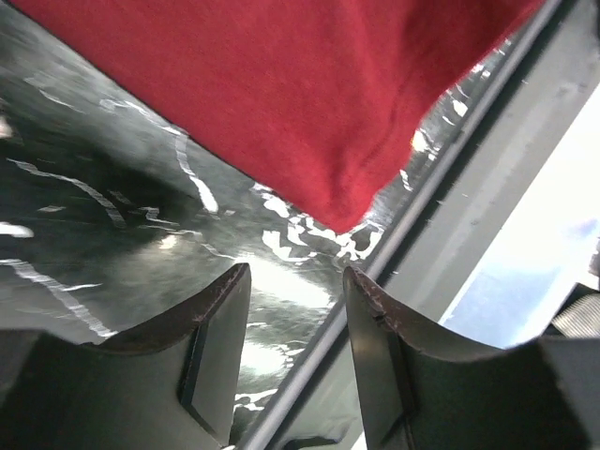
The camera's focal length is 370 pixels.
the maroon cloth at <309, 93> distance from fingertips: 7 cm
